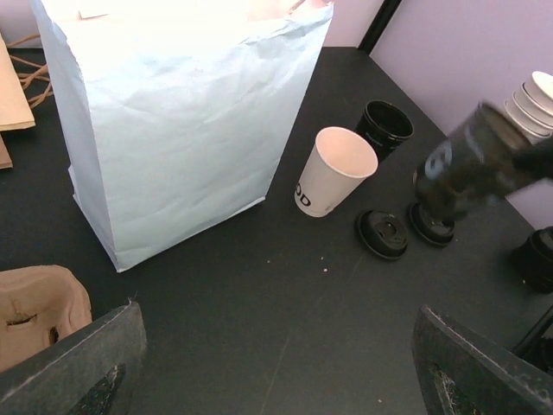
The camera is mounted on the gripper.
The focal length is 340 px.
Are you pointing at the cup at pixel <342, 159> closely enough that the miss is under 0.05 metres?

No.

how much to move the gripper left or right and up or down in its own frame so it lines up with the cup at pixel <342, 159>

Right: 0.085 metres / down: 0.071 metres.

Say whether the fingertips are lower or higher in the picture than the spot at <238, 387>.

Higher.

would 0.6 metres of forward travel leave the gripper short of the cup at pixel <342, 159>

No.

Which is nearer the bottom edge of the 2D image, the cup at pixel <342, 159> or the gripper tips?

The gripper tips.

